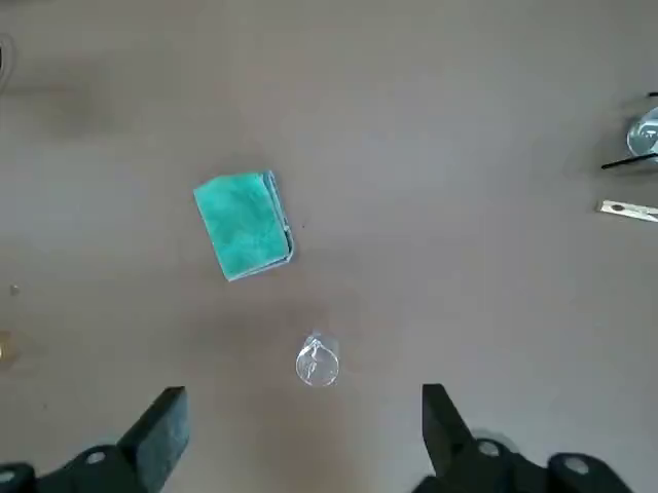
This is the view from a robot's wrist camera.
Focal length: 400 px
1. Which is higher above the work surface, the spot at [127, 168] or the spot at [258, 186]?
spot at [258, 186]
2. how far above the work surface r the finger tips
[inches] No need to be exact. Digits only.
18
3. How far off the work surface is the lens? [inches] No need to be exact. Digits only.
24
